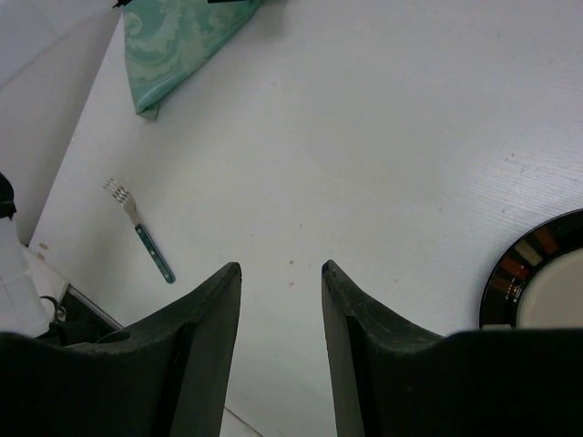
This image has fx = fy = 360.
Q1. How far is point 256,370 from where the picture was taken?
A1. ~44.9 centimeters

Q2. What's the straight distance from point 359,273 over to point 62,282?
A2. ~53.2 centimeters

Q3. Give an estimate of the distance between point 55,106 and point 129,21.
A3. ~21.5 centimeters

